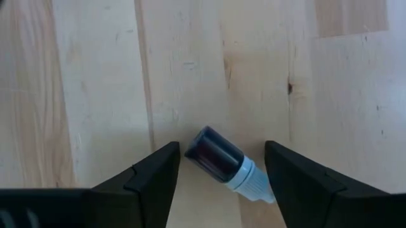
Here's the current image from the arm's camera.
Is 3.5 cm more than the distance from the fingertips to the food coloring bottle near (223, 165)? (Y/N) Y
